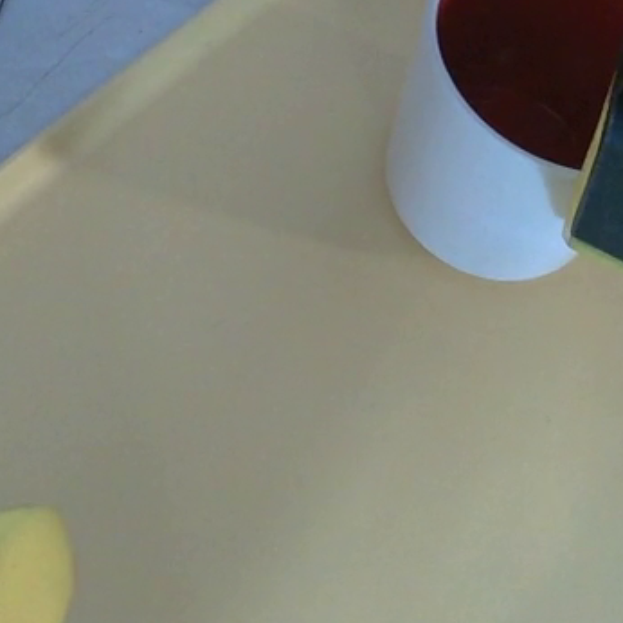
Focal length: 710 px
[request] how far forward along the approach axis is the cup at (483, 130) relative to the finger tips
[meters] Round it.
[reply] 0.11 m.
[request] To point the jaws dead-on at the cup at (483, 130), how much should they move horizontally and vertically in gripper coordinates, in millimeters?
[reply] 16 mm to the right; 28 mm up.
